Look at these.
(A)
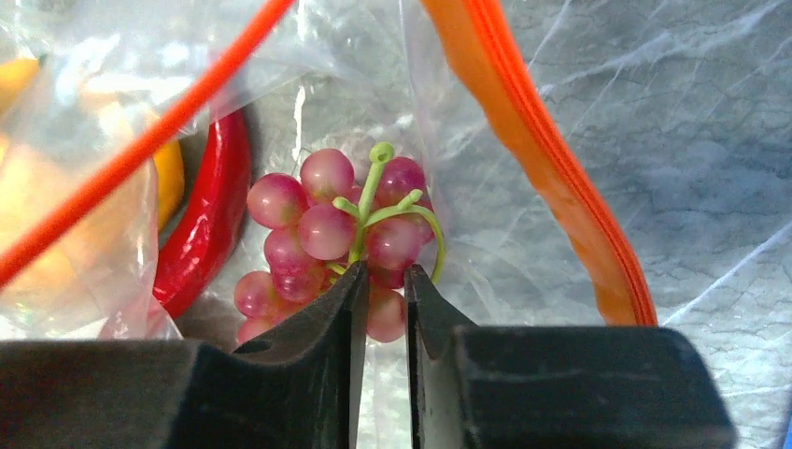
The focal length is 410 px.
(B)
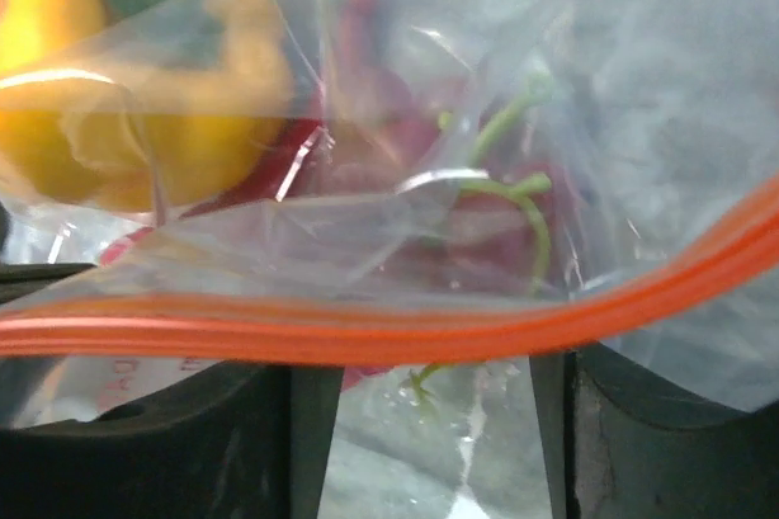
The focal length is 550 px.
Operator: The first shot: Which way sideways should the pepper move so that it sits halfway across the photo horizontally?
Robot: right
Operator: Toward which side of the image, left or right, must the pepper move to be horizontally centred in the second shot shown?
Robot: right
